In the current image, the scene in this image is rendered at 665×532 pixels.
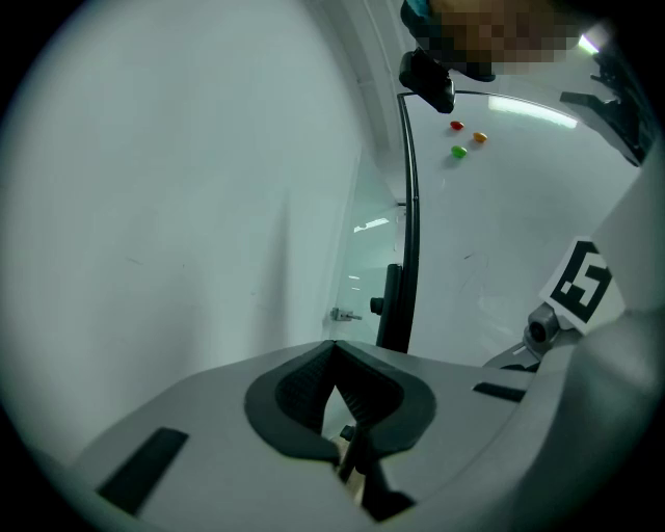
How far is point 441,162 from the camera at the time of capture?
0.215 metres

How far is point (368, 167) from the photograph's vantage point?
1.169 m

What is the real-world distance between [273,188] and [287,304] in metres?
0.407

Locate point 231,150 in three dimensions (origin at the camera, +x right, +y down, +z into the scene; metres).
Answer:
(-0.272, -0.309, 0.320)

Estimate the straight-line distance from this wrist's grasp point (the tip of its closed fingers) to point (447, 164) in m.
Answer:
0.314

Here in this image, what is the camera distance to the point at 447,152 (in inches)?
8.39

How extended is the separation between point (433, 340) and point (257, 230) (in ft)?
1.576

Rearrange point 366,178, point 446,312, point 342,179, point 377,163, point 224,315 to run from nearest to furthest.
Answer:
point 446,312
point 224,315
point 342,179
point 366,178
point 377,163

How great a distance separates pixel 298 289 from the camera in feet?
1.967

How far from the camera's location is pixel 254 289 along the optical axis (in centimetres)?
43.0

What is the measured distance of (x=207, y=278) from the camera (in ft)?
1.016

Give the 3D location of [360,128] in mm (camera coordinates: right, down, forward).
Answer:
(244, -1227, 1126)

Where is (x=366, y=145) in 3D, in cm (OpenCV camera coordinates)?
(31.6, -112.6, 125.0)

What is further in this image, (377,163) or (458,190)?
(377,163)

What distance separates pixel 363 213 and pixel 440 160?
2.803 ft

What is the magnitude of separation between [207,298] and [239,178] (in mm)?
324

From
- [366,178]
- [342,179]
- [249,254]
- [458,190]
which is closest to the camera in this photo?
[458,190]

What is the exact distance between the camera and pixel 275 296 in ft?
1.656

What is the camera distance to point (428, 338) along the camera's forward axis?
0.166 m

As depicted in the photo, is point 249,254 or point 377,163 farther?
point 377,163

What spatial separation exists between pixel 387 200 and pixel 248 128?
1.291 m

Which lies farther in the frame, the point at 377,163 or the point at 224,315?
the point at 377,163

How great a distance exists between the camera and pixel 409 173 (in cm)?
23.3

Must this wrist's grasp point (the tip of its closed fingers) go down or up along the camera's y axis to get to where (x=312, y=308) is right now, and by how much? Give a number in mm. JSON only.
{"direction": "down", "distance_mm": 135}

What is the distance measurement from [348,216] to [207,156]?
0.769 m

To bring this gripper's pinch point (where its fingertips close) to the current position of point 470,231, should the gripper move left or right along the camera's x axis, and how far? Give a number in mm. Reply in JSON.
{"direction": "right", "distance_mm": 182}

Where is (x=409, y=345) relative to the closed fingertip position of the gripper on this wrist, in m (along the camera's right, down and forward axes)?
(0.089, 0.047, 0.063)
